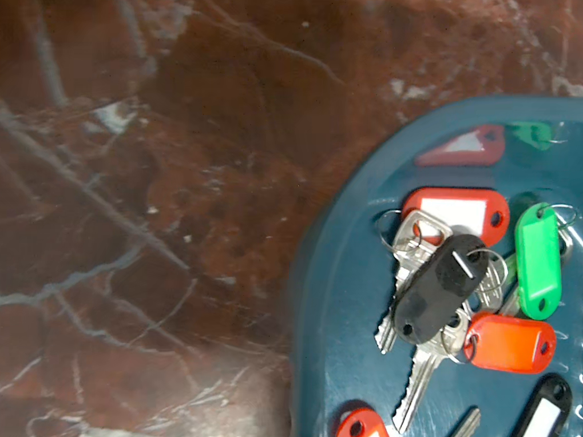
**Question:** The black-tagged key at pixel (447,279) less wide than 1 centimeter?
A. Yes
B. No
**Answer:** B. No

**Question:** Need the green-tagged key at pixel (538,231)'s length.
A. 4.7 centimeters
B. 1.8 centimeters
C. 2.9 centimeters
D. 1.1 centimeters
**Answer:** A. 4.7 centimeters

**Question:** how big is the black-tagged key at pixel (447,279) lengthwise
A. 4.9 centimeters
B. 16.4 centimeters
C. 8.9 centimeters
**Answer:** A. 4.9 centimeters

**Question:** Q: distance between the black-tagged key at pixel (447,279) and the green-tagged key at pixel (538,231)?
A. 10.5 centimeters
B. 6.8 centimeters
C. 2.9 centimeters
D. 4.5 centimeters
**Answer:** D. 4.5 centimeters

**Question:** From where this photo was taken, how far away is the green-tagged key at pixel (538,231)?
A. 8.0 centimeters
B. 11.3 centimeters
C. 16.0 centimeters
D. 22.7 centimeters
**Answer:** C. 16.0 centimeters

